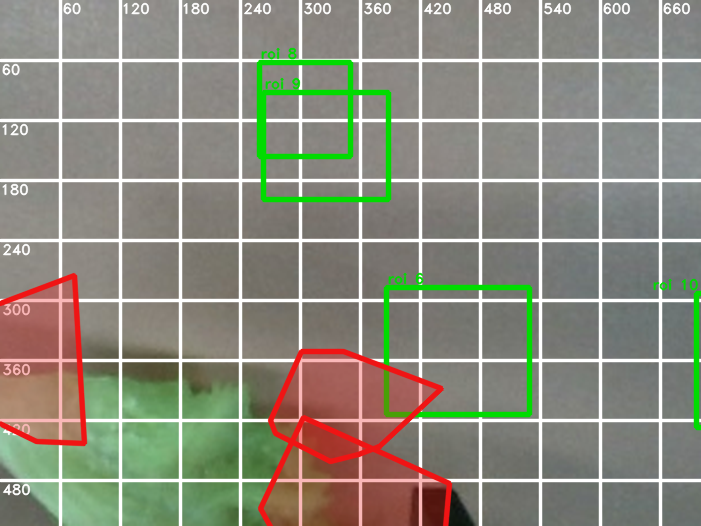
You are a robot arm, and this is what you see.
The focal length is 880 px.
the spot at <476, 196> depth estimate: 189 mm
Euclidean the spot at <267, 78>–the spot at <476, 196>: 50 mm
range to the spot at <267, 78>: 180 mm
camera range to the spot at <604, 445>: 200 mm
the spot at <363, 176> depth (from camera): 185 mm
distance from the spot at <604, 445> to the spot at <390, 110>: 84 mm
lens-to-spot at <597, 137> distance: 189 mm
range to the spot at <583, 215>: 191 mm
